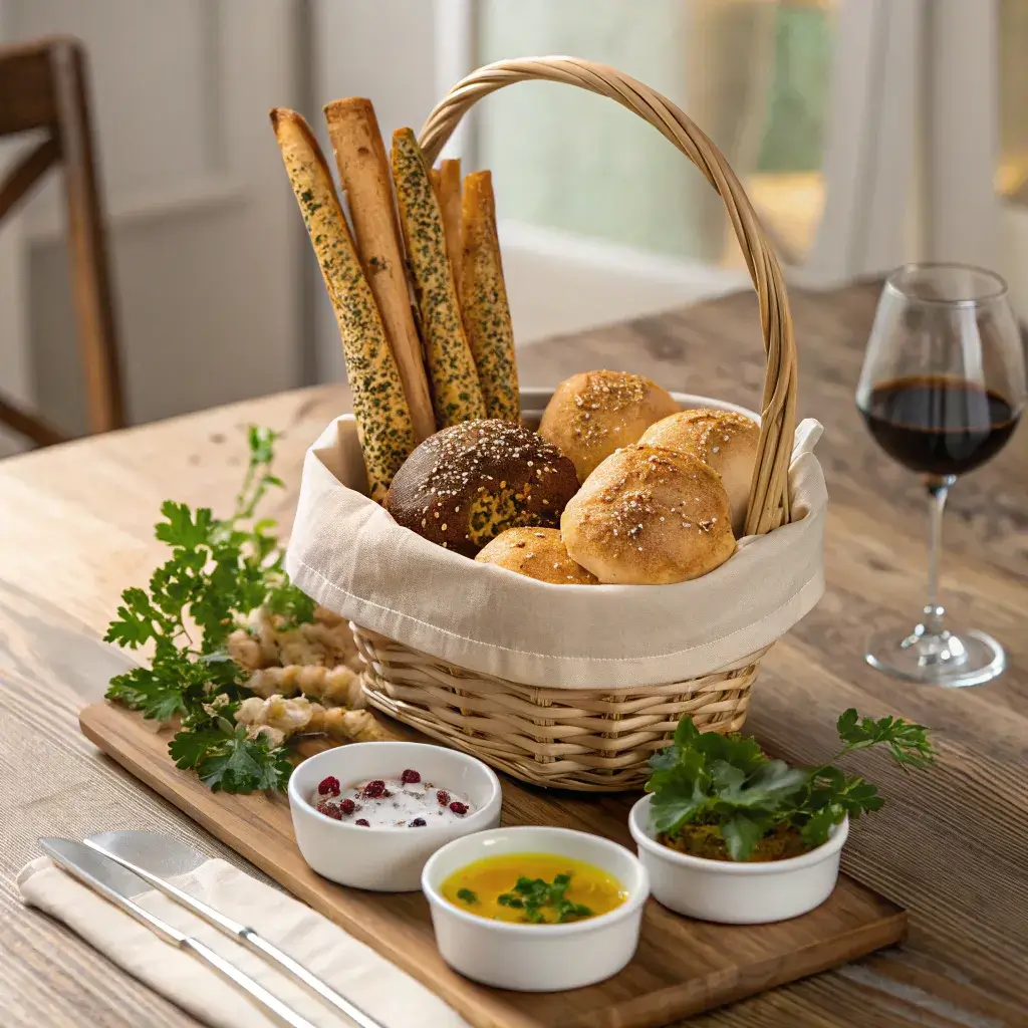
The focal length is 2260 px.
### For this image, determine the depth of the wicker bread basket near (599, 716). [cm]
about 95.9 centimeters

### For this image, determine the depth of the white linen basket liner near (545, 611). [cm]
about 93.2 centimeters

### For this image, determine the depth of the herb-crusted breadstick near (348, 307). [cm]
about 106.5 centimeters

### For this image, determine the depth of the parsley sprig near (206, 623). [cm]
about 109.0 centimeters

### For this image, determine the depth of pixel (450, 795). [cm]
about 93.9 centimeters

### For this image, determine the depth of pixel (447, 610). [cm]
about 95.3 centimeters

